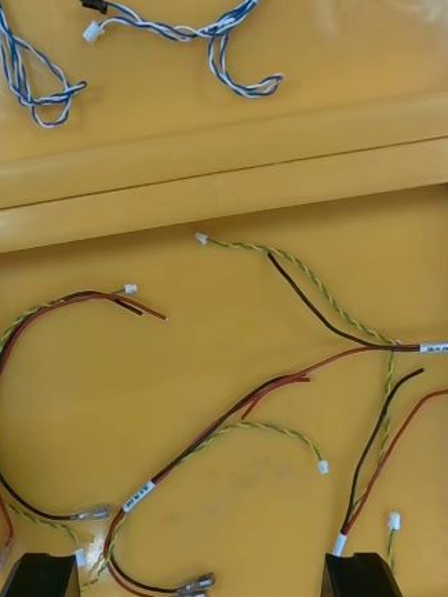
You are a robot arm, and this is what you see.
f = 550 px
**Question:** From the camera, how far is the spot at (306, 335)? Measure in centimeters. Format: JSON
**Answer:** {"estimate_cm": 27.1}

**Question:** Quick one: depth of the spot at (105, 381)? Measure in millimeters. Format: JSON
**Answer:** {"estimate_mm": 276}

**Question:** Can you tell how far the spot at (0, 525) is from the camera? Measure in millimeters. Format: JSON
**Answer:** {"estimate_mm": 295}

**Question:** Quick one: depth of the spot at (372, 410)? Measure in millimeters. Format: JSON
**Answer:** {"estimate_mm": 280}

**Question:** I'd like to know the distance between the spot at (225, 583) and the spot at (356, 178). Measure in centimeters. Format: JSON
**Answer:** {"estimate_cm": 23.7}

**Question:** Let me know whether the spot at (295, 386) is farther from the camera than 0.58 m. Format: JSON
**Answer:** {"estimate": false}

